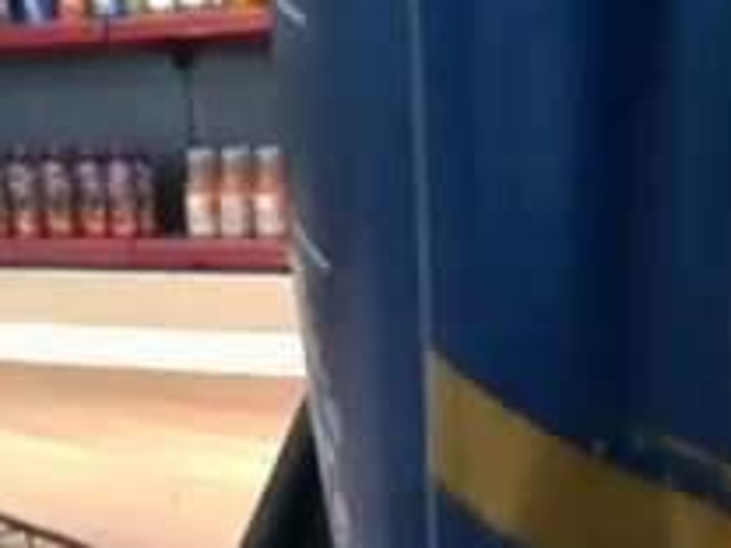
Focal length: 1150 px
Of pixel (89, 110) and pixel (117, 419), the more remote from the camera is pixel (89, 110).
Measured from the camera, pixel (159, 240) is 2.1 m away.
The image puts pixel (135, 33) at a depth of 2.0 m.
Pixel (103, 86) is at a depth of 2.2 m.
